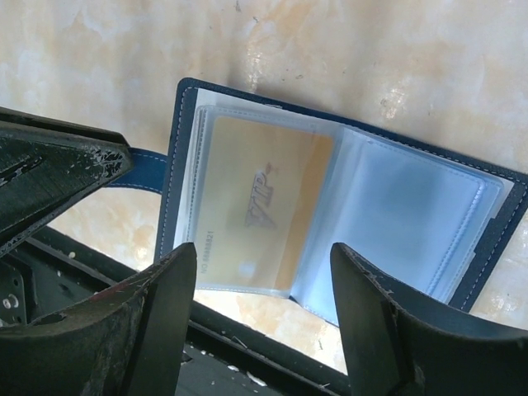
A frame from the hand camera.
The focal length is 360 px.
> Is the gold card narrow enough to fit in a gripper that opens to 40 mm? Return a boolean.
False
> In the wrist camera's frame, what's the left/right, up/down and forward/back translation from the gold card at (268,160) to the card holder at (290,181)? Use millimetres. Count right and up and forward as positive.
10, -9, 4
